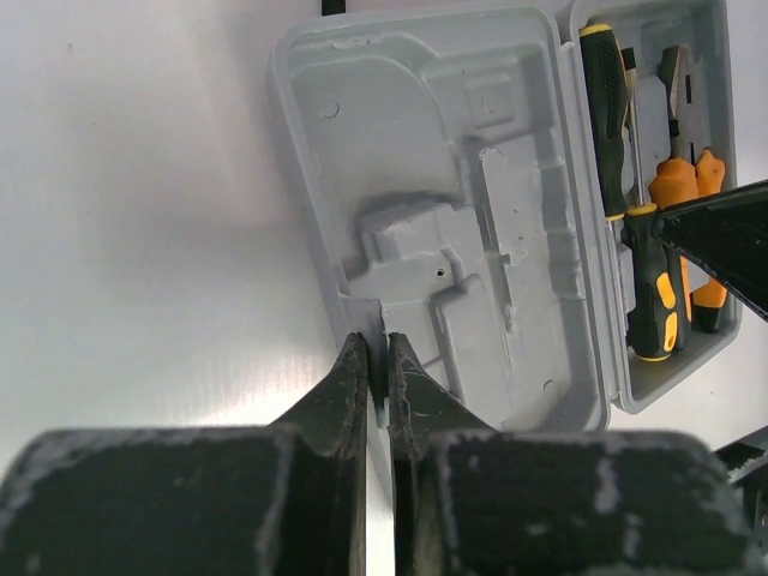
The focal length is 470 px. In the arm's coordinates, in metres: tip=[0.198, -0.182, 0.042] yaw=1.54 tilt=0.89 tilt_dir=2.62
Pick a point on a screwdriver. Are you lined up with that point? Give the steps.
Screwdriver: at (652, 335)
Spot straight below the gripper: (342, 331)
Error right in the picture: about 0.168 m
Error up in the picture: about -0.019 m
Picture right, in the arm's axes = (cos(yaw), sin(yaw)) = (cos(1.54), sin(1.54)) = (0.031, 1.000)
Picture up, in the arm's axes = (-sin(yaw), cos(yaw)) = (-1.000, 0.031)
Move = error right * picture right + error up * picture up = 0.168 * (0.031, 1.000) + (-0.019) * (-1.000, 0.031) = (0.024, 0.167) m
Target = tip + move = (0.198, -0.182) + (0.024, 0.167) = (0.222, -0.015) m
Distance to move = sqrt(0.024^2 + 0.167^2) = 0.169 m
Lined up (within 0.02 m)? 0.169 >= 0.02, so no
